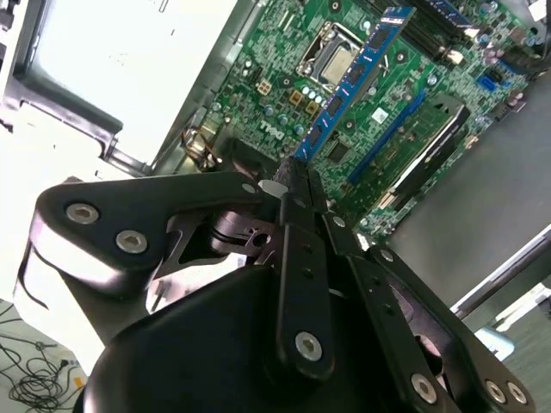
<question>Which is at a greater distance from the camera, point x=38, y=366 or point x=481, y=135?
a) point x=481, y=135 b) point x=38, y=366</question>
<answer>b</answer>
<question>depth from camera for point x=256, y=255
a) 11.5 centimeters b) 20.9 centimeters</question>
<answer>a</answer>
<question>Distance of point x=459, y=147 from the lens?
a) 18.0 centimeters b) 67.8 centimeters c) 34.9 centimeters d) 9.3 centimeters</question>
<answer>c</answer>
<question>Give me the difference in range between point x=455, y=237 and point x=270, y=226, the first being farther.
a) 35.8 centimeters b) 20.0 centimeters</question>
<answer>b</answer>
